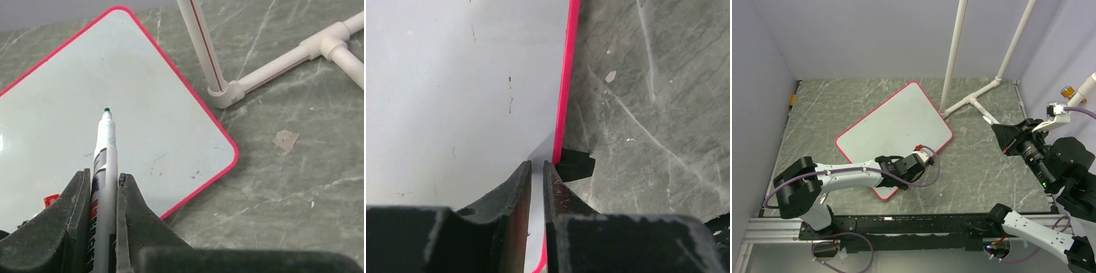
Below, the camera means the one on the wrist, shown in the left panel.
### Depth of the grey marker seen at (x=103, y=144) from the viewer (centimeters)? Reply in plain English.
It's 15.6 cm away.

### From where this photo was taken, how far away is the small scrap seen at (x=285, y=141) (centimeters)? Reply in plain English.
60.1 cm.

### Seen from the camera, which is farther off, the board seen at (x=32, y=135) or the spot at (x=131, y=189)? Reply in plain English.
I think the board seen at (x=32, y=135).

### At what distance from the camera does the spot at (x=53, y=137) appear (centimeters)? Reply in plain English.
54.9 cm or so.

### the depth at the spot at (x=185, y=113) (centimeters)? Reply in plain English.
Approximately 57.0 cm.

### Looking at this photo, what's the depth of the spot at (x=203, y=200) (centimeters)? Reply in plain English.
I'd say 58.6 cm.

